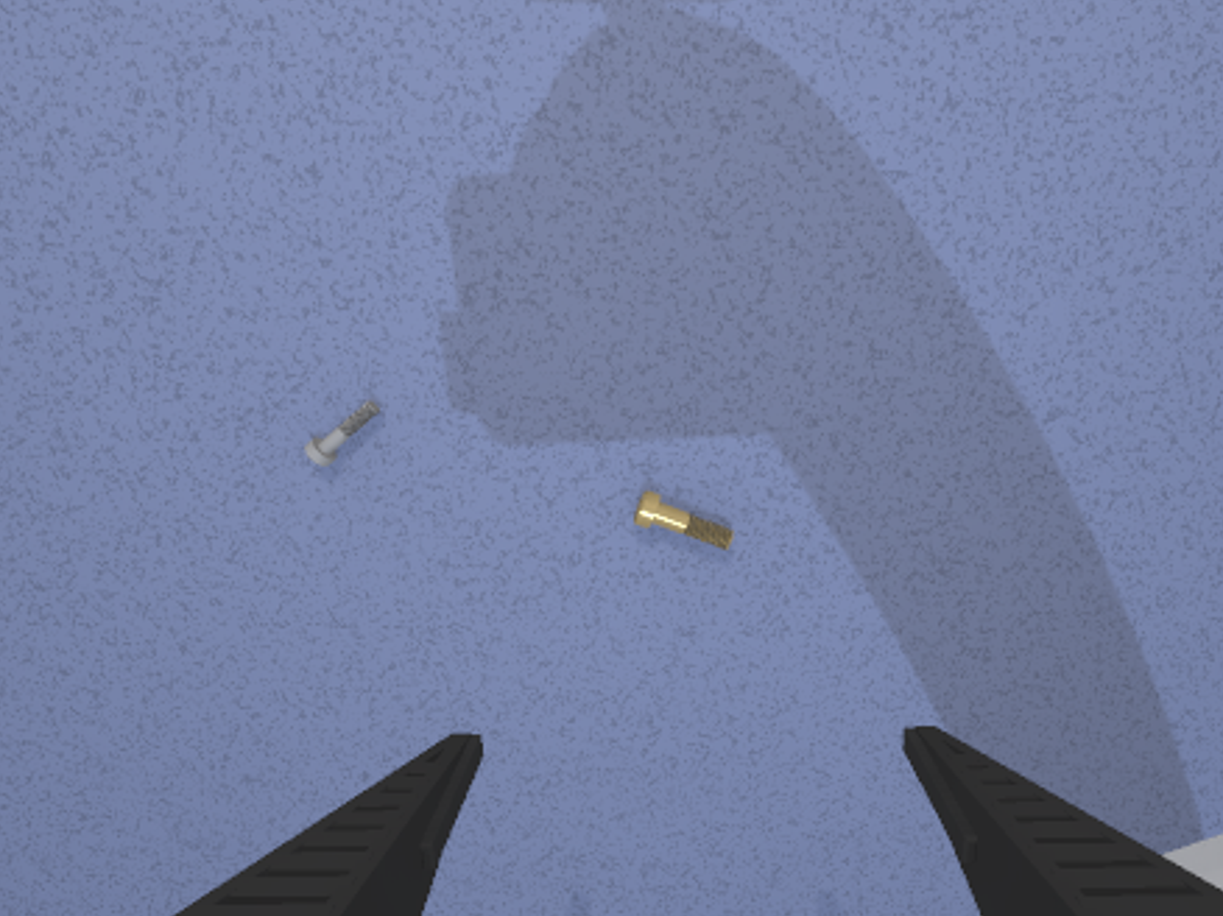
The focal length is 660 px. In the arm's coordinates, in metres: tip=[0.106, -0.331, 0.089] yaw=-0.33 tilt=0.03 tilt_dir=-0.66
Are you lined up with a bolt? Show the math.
Bolt: at (679, 520)
Where the gripper would land: (671, 530)
Gap right in the picture ≈ 0.003 m
Gap up in the picture ≈ 0.004 m
Picture right, in the arm's axes = (cos(yaw), sin(yaw)) = (cos(-0.33), sin(-0.33)) = (0.946, -0.324)
Picture up, in the arm's axes = (-sin(yaw), cos(yaw)) = (0.324, 0.946)
Move = gap right · picture right + gap up · picture up = 0.003 · (0.946, -0.324) + 0.004 · (0.324, 0.946) = (0.004, 0.003) m
New position = tip + move = (0.106, -0.331) + (0.004, 0.003) = (0.110, -0.328) m
Distance to move = √(0.004² + 0.003²) = 0.005 m
Lined up (within 0.02 m)? 0.005 < 0.02, so yes
